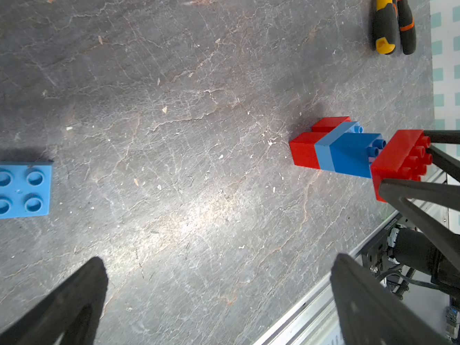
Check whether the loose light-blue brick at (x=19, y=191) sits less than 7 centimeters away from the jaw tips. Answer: no
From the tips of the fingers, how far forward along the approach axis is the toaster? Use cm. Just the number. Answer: no toaster in this image
